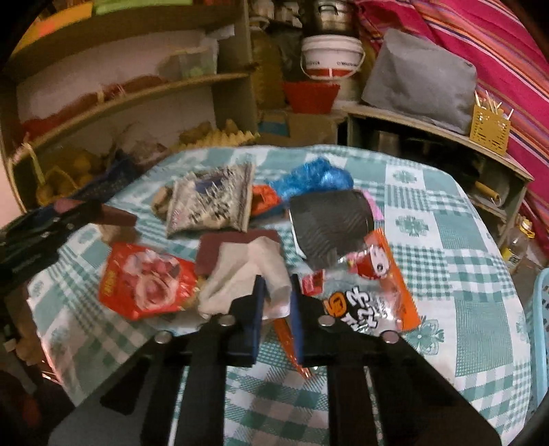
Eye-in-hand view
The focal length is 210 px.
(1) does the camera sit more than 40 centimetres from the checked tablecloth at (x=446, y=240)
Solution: nope
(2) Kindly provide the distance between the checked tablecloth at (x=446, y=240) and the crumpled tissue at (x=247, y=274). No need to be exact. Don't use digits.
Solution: twenty-four centimetres
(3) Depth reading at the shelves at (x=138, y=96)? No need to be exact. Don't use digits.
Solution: forty-one centimetres
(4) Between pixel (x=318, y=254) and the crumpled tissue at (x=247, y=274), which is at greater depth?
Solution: pixel (x=318, y=254)
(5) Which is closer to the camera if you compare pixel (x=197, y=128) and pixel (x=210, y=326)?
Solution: pixel (x=210, y=326)
